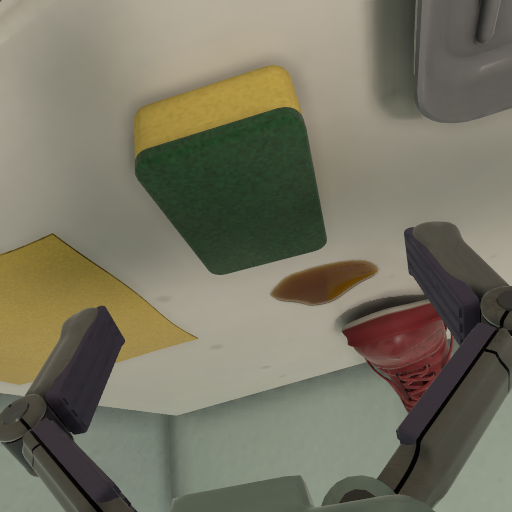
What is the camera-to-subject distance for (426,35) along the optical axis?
0.132 meters

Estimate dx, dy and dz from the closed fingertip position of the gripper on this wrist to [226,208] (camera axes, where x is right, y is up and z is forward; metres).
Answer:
(-0.012, 0.030, 0.048)

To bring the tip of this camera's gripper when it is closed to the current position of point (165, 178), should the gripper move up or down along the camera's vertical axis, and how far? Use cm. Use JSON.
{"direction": "up", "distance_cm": 3.8}

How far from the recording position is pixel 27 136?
169 millimetres

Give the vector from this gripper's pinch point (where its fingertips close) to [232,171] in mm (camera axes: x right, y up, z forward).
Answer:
(-8, 41, 29)

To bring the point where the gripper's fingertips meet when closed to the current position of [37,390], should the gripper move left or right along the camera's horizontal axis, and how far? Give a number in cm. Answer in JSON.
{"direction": "left", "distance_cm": 5.3}

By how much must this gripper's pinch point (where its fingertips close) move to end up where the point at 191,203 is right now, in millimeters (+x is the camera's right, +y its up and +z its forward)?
(-26, 31, 42)

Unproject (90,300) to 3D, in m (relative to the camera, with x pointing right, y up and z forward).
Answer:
(-0.117, -0.031, 0.294)

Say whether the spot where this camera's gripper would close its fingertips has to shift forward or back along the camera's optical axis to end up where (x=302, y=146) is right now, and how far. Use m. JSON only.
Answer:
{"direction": "forward", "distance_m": 0.023}

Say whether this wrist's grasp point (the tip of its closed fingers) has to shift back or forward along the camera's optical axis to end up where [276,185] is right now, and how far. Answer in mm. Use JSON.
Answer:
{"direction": "forward", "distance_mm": 40}

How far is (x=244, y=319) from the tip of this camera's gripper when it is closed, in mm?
248

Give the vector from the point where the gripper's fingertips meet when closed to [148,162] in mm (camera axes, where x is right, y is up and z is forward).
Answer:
(-38, 43, 19)

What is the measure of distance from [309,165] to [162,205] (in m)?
0.061

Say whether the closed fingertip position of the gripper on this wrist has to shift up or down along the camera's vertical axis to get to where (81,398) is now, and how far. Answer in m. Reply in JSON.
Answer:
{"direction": "down", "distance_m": 0.027}

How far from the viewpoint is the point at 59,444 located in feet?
0.284

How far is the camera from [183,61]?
0.151 metres

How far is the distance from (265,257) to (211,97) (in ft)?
0.294

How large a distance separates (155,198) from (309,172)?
0.203ft

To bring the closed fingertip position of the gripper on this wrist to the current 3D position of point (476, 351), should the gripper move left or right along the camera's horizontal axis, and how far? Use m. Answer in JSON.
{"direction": "right", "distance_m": 0.041}

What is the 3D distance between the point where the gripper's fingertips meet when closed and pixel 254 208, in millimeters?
59
